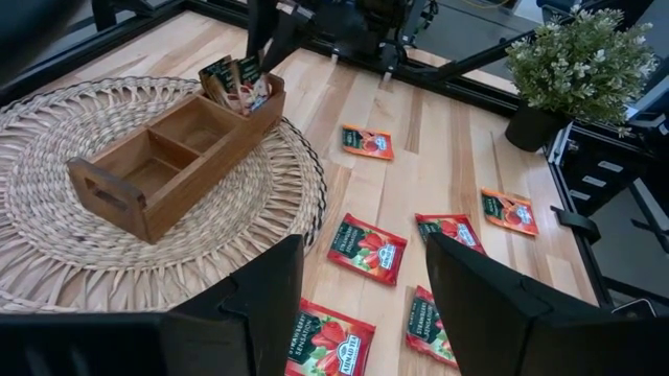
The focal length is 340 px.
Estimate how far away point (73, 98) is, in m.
0.411
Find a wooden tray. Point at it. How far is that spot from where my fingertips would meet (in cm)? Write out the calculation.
Where the fingertips would meet: at (367, 250), depth: about 11.0 cm
Wooden tray: at (144, 179), depth: about 34.7 cm
Ahead = object depth - fingertip depth = 34.7 - 11.0 = 23.7 cm
Right of the fingertips: about -20.7 cm
Down from the fingertips: about -3.2 cm
Total distance = sqrt(ahead^2 + right^2 + down^2) = sqrt(23.7^2 + (-20.7)^2 + (-3.2)^2) = 31.6 cm
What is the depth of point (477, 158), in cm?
55.3
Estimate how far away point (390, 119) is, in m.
0.566
